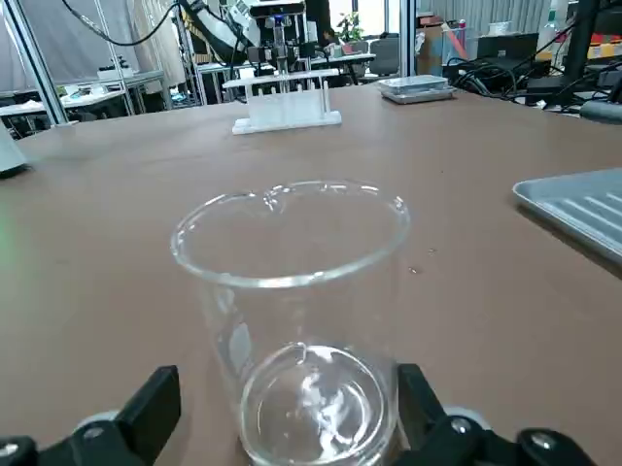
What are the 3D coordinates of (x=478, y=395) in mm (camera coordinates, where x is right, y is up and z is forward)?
(75, -73, 169)

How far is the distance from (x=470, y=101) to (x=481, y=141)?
0.34m

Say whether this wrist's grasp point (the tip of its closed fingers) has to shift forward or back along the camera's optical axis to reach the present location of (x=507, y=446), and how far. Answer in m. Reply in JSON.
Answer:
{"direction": "back", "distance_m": 0.061}

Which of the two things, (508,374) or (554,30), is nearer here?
(508,374)

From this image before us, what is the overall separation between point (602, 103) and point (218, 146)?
64.2cm

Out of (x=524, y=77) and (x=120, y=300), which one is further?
(x=524, y=77)

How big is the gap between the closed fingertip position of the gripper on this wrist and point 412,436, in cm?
5.6

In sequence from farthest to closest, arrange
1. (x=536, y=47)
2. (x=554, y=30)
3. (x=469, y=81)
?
(x=554, y=30) → (x=536, y=47) → (x=469, y=81)

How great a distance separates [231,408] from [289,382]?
29mm

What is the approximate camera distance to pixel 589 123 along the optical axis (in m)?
0.56

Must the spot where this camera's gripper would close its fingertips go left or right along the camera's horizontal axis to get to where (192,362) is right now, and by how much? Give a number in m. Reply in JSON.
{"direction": "left", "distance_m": 0.057}

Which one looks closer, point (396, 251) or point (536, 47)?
point (396, 251)

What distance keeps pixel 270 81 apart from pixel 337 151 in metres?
0.27

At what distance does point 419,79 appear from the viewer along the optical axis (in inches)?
37.56

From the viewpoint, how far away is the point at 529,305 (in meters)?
0.22

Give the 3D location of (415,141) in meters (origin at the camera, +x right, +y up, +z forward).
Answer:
(0.157, 0.142, 0.572)

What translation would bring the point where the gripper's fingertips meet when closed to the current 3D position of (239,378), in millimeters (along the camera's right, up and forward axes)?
(-28, -17, 32)

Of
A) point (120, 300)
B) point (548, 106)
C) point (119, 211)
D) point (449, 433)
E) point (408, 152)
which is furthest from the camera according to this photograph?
point (548, 106)

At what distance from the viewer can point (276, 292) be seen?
0.722ft

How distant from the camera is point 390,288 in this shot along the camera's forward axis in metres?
0.24

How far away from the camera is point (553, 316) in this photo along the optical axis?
0.684ft

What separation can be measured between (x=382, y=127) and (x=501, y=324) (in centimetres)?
53.1

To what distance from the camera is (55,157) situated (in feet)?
2.48

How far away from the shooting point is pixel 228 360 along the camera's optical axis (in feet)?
0.65

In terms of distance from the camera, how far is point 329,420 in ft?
0.53

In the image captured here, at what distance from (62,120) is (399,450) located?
1.48m

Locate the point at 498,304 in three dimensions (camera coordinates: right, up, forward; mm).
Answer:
(110, -42, 222)
